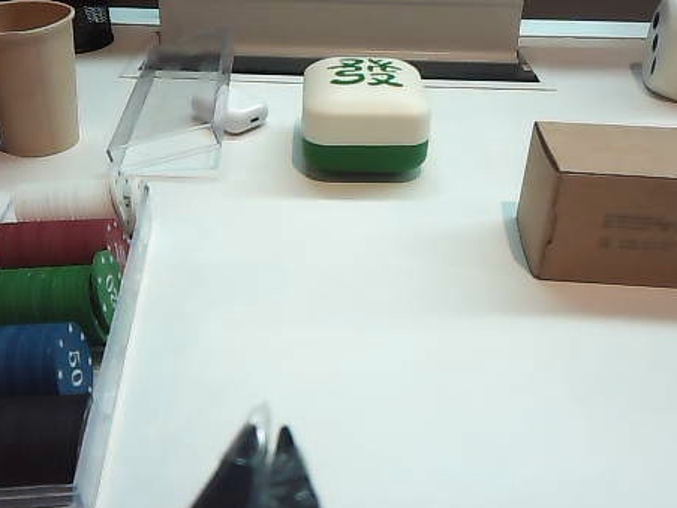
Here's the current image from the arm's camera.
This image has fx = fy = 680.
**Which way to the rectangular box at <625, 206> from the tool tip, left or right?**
right

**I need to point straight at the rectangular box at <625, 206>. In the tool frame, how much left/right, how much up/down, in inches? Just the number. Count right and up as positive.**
(6.2, -4.0)

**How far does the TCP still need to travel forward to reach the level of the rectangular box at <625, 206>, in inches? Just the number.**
9.3

